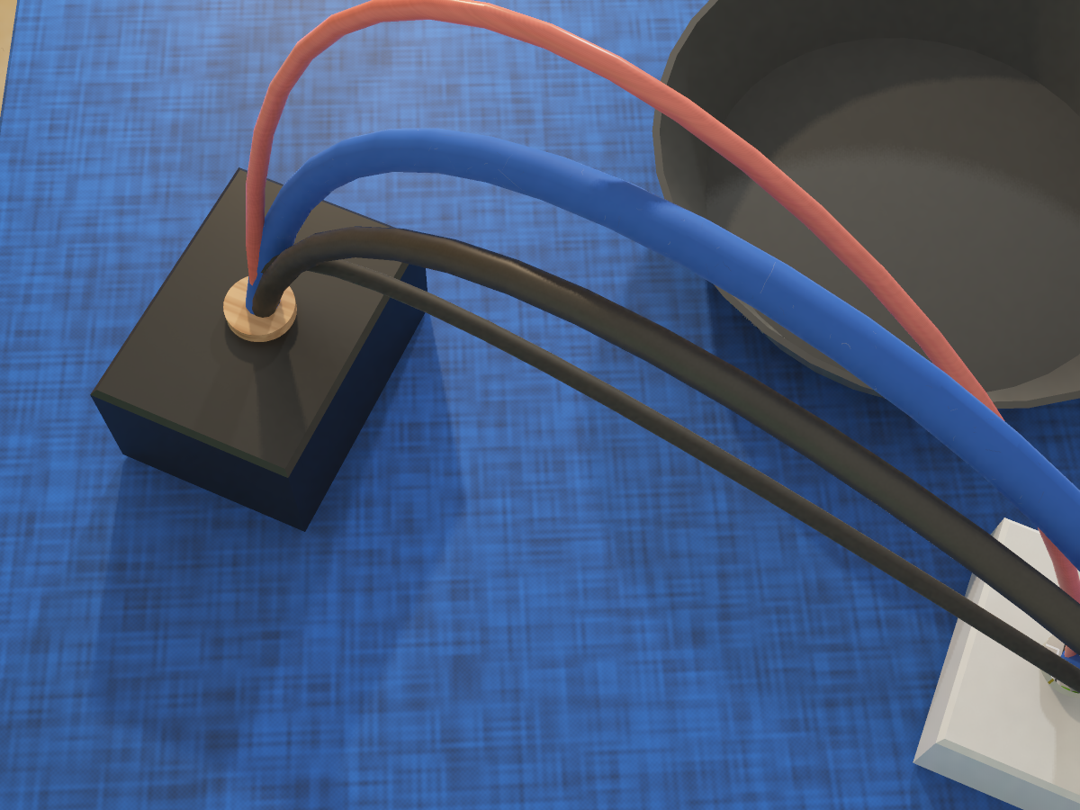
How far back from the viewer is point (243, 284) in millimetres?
527

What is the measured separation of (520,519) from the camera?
55.3 centimetres

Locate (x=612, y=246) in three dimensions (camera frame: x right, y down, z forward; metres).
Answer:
(0.031, -0.068, 0.611)

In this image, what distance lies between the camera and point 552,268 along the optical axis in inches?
23.80

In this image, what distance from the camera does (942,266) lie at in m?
0.606

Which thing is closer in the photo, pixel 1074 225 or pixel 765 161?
pixel 765 161

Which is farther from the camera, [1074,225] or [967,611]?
[1074,225]

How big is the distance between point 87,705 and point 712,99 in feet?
1.172

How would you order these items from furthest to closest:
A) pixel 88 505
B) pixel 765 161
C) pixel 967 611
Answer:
pixel 88 505, pixel 967 611, pixel 765 161

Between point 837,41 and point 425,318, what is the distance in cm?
23.6

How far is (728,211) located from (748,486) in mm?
214

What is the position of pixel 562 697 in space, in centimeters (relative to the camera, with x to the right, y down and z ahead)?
(0.8, 10.6, 52.2)

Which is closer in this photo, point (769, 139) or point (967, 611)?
point (967, 611)

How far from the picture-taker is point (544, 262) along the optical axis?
0.606m

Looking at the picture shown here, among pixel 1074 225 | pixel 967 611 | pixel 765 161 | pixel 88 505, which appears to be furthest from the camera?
pixel 1074 225

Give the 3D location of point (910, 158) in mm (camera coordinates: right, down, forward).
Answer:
(163, -108, 631)

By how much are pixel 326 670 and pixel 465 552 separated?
0.068 m

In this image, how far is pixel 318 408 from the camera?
1.676 ft

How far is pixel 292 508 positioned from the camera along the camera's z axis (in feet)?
1.728

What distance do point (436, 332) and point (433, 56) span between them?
145 mm

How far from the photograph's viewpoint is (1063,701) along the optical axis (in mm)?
492

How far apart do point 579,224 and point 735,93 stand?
0.097 m

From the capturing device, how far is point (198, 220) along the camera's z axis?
2.002ft
